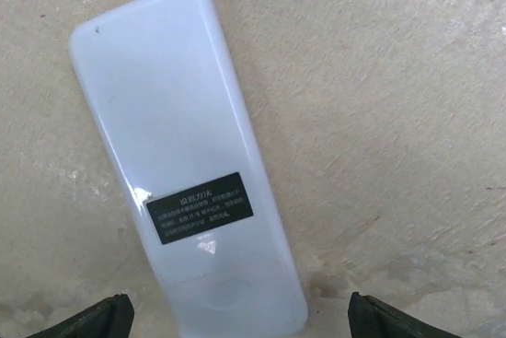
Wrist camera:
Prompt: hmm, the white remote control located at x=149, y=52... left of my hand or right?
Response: left

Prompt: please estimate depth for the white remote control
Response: roughly 13.4 centimetres

